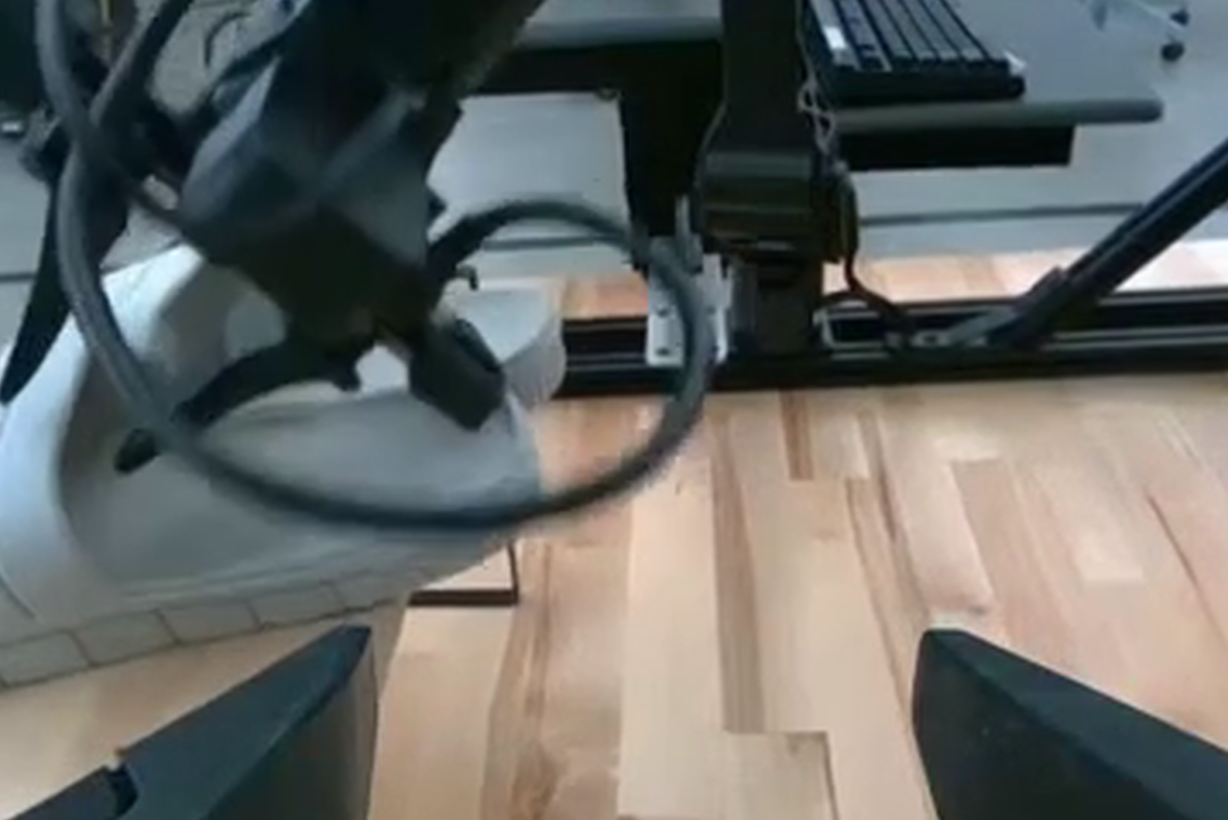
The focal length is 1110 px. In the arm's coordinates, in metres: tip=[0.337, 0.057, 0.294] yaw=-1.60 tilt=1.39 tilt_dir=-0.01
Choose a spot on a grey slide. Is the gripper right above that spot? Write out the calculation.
Grey slide: pixel (132, 488)
Going straight down, the gripper lands: below the image
Gap right in the image: about -0.145 m
Gap up in the image: about 0.201 m
Image right, in the arm's axes = (cos(yaw), sin(yaw)) = (cos(-1.60), sin(-1.60)) = (-0.029, -1.000)
Image up, in the arm's axes = (-sin(yaw), cos(yaw)) = (1.000, -0.029)
Move = gap right * image right + gap up * image up = -0.145 * (-0.029, -1.000) + 0.201 * (1.000, -0.029) = (0.205, 0.139) m
New position = tip + move = (0.337, 0.057) + (0.205, 0.139) = (0.542, 0.196) m
Length of the move = sqrt(0.205^2 + 0.139^2) = 0.248 m
Lined up (within 0.02 m)? 0.248 >= 0.02, so no
